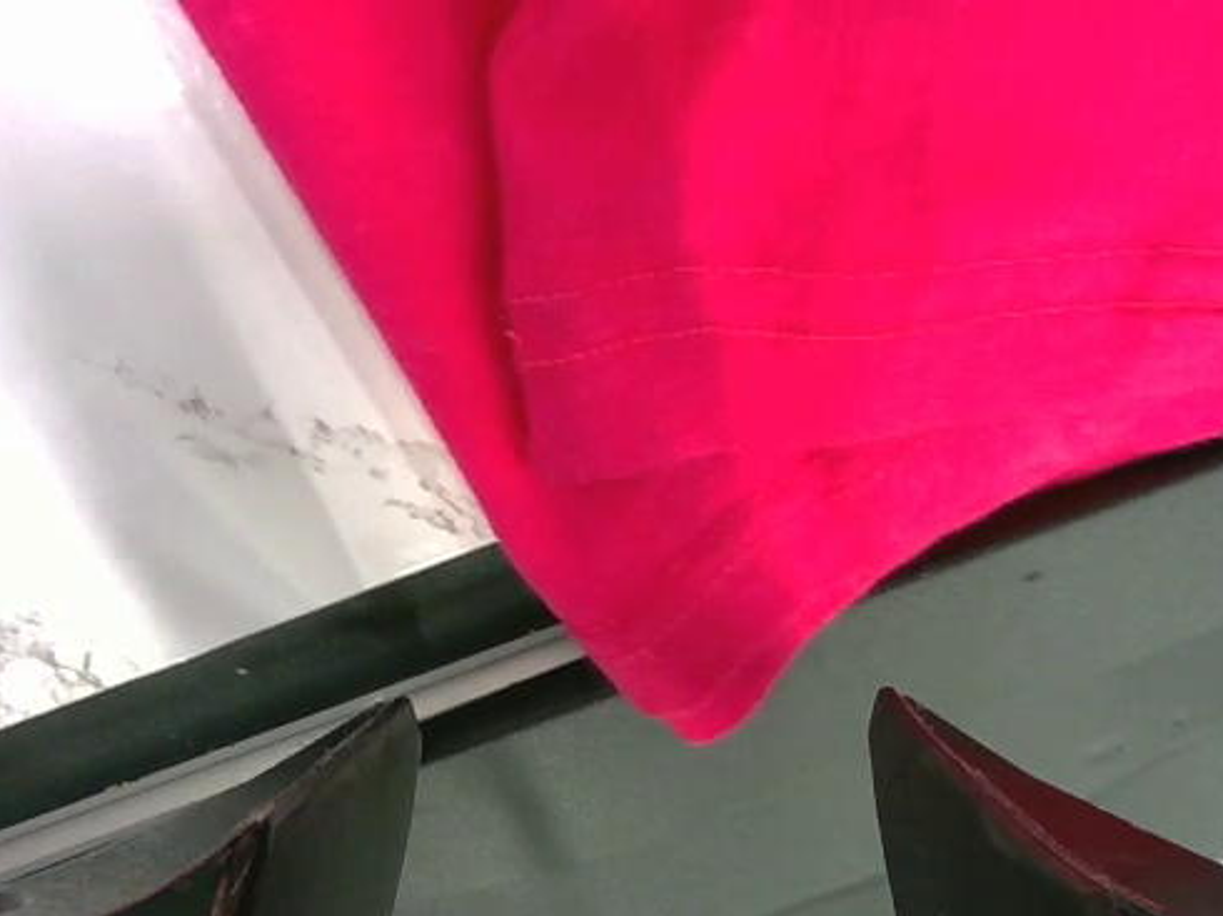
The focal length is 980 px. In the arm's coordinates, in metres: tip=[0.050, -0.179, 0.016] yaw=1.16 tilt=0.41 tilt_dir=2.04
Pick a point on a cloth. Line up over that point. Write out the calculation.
Cloth: pixel (747, 288)
Going straight down, the gripper lands at: (622, 690)
Gap right in the image ≈ 0.014 m
Gap up in the image ≈ 0.065 m
Image right, in the arm's axes = (cos(yaw), sin(yaw)) = (cos(1.16), sin(1.16)) = (0.399, 0.917)
Image up, in the arm's axes = (-sin(yaw), cos(yaw)) = (-0.917, 0.399)
Move = gap right × image right + gap up × image up = 0.014 × (0.399, 0.917) + 0.065 × (-0.917, 0.399) = (-0.054, 0.039) m
New position = tip + move = (0.050, -0.179) + (-0.054, 0.039) = (-0.004, -0.140) m
Distance to move = √((-0.054)² + 0.039²) = 0.067 m
Lined up before moving (within 0.02 m)? 0.067 ≥ 0.02, so no
